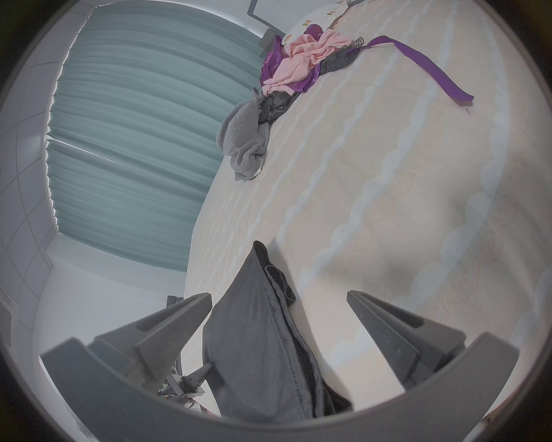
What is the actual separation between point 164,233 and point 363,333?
92.35 inches

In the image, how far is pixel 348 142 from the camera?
14.6 cm

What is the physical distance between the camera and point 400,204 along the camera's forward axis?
0.090 m

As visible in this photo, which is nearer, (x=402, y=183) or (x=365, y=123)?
(x=402, y=183)

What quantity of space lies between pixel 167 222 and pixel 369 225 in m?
2.185

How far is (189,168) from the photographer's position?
139.6 centimetres

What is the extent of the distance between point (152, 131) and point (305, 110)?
63.02 inches

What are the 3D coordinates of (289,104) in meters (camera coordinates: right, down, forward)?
(0.036, -0.298, 0.320)

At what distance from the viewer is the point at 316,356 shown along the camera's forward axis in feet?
0.341

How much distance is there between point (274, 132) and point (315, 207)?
27.8 cm

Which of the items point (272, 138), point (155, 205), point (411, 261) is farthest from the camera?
point (155, 205)

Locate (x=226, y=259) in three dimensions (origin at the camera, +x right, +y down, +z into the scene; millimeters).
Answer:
(-121, 93, 350)

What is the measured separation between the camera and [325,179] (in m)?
0.163

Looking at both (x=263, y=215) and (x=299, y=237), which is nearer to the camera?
(x=299, y=237)

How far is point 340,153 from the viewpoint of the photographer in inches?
5.98

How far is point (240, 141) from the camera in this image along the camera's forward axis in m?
0.329

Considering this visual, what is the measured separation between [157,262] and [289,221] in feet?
9.116

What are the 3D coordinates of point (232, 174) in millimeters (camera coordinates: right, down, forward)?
(-177, -191, 582)

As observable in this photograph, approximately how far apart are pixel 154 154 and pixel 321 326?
1.822 meters

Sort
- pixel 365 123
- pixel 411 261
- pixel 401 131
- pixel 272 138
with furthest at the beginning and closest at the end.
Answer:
pixel 272 138
pixel 365 123
pixel 401 131
pixel 411 261

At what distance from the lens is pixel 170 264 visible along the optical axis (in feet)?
7.035

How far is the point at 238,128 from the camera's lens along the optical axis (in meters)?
0.331

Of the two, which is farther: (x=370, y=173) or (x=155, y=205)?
(x=155, y=205)
